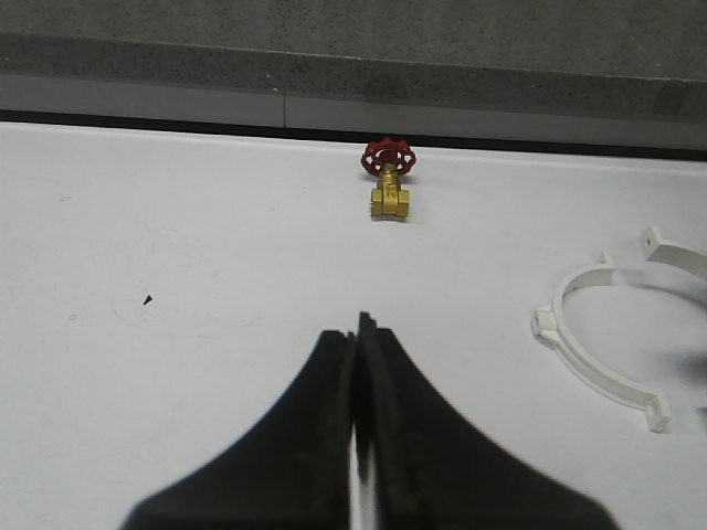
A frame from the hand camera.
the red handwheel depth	50.6 centimetres
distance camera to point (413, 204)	51.3 centimetres
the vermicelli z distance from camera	can't see any vermicelli
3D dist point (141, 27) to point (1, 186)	19.6 centimetres
